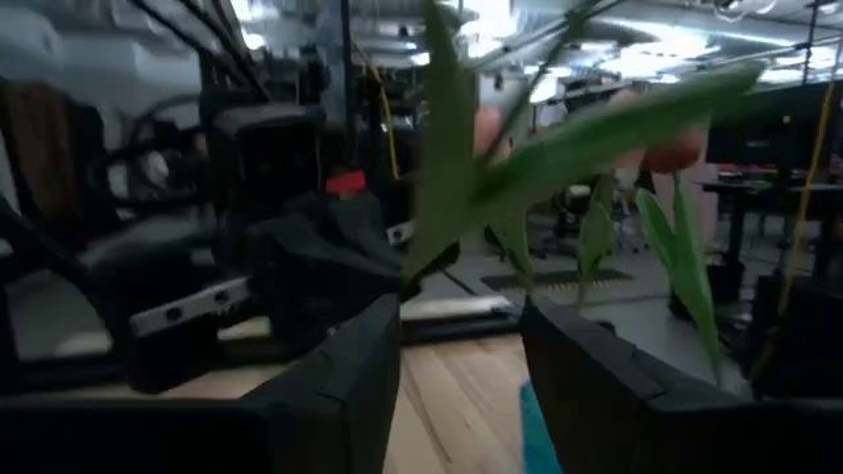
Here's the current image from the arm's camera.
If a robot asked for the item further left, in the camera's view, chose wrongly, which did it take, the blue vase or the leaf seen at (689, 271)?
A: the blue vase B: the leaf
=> B
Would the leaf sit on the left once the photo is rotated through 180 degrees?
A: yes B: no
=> A
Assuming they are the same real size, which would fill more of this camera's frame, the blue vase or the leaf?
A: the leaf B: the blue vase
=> A
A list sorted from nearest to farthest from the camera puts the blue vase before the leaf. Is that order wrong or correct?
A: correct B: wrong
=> B
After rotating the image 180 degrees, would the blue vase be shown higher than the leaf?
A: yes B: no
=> A
